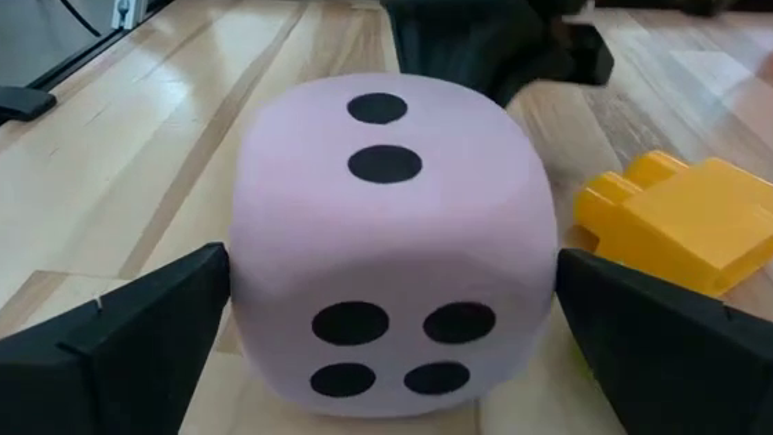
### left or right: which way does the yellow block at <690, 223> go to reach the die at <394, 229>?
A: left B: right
A

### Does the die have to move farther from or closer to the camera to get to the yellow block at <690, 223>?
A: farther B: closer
A

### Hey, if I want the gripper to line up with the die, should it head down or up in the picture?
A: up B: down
A

